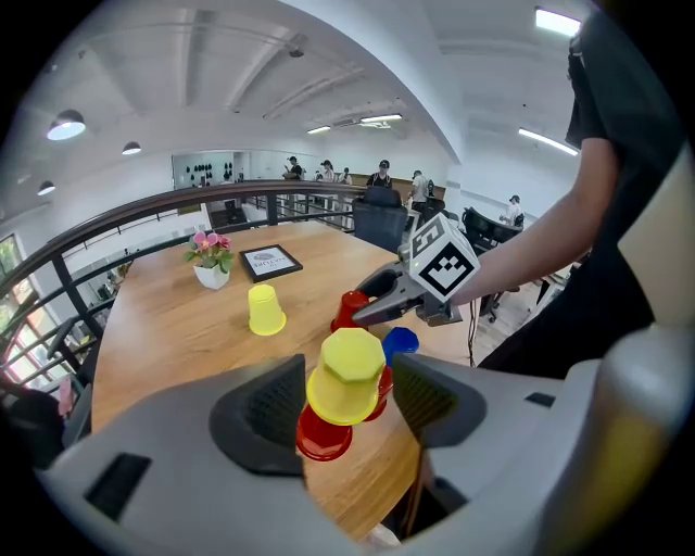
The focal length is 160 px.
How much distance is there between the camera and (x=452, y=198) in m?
3.535

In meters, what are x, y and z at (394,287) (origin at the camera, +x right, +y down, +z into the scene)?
(0.070, 0.016, 0.239)

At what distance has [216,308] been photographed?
0.305 m

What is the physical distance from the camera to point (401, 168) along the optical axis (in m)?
3.936

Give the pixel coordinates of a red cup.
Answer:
[324,436]

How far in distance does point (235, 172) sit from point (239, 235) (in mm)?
5818

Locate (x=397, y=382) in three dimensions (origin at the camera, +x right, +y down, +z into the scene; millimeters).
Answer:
(29, 62, 83)

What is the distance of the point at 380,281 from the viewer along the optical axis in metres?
0.289

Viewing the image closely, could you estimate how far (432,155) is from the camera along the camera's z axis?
3.356 metres

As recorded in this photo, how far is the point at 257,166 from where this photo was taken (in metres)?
4.311

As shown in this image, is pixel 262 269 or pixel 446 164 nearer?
pixel 262 269

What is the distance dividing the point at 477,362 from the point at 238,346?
165.5 centimetres

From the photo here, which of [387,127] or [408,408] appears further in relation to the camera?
[387,127]

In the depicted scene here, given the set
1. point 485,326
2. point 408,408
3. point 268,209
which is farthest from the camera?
point 485,326

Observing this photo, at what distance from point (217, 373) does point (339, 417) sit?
216mm

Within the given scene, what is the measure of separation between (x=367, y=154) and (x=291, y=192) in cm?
468.8

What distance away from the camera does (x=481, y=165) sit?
9.118 ft

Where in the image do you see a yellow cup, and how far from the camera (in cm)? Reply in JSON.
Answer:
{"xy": [349, 374], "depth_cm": 9.7}

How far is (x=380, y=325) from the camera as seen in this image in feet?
1.129
